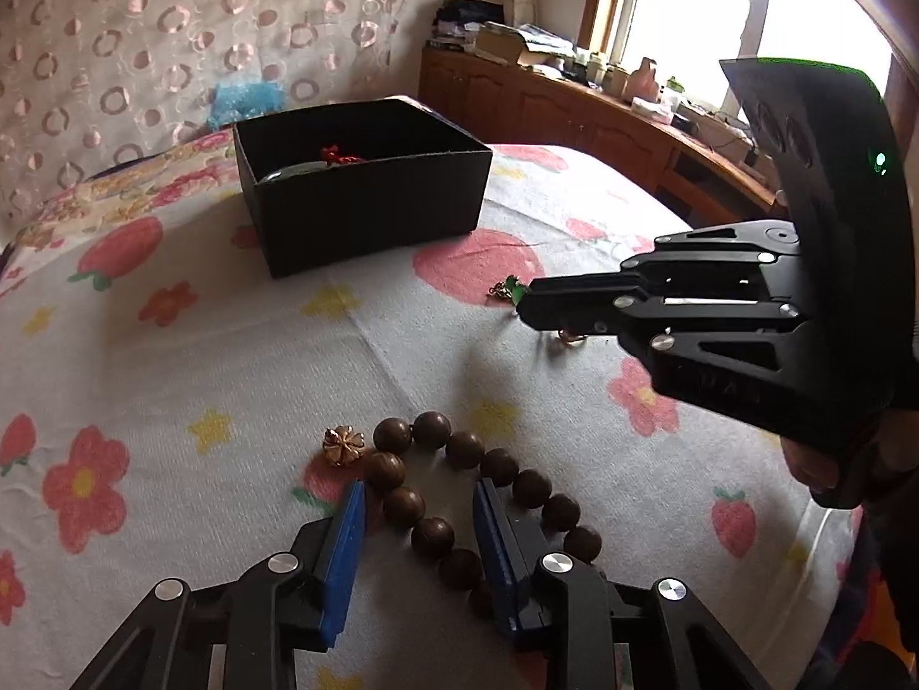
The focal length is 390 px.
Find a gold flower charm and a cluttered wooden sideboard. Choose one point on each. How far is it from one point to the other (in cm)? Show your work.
Gold flower charm: pixel (344, 446), depth: about 13.4 cm
Cluttered wooden sideboard: pixel (580, 108), depth: about 106.4 cm
Offset in the image plane: about 123.5 cm
Depth offset = 106.4 - 13.4 = 93.0 cm
Distance = sqrt(offset in the image plane^2 + depth offset^2) = sqrt(123.5^2 + 93.0^2) = 154.6 cm
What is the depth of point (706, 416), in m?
0.166
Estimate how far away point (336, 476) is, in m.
0.133
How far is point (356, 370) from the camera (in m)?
0.159
